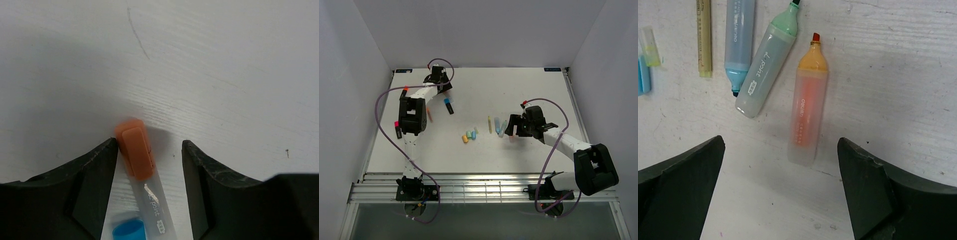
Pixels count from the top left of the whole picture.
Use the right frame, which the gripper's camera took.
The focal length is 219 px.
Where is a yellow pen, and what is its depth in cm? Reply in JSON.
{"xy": [703, 28], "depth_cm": 19.3}
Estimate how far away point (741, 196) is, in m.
0.234
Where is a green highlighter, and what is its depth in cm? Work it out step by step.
Location: (769, 70)
Opposite edges: (757, 49), (784, 62)
Size in the image = √((784 - 757)² + (62 - 49)²) = 30 px
Real size ≈ 2.3 cm
Depth = focal length × real size / size in the image = 219 × 2.3 / 30 = 16.8 cm
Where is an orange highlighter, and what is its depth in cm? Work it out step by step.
Location: (808, 109)
Opposite edges: (801, 164), (817, 33)
Size in the image = √((817 - 801)² + (164 - 33)²) = 132 px
Real size ≈ 10.9 cm
Depth = focal length × real size / size in the image = 219 × 10.9 / 132 = 18.1 cm
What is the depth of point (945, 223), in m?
0.053
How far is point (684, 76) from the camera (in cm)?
22.7
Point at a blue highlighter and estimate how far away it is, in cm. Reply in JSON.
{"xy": [740, 25], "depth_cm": 17.4}
